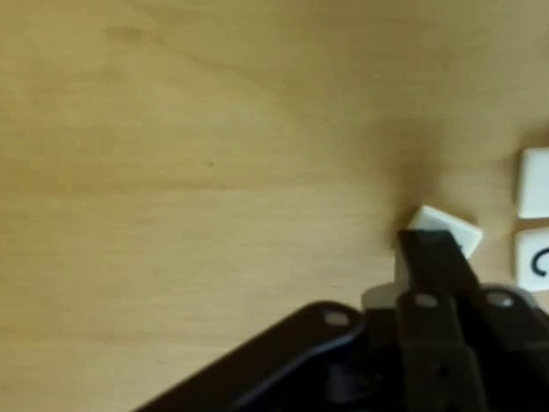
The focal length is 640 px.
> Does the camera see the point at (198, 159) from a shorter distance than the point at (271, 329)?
No
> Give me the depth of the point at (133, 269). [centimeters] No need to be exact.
18
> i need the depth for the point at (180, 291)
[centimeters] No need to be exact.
18
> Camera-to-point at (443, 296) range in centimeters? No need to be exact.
13
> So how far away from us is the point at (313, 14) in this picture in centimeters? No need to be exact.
14
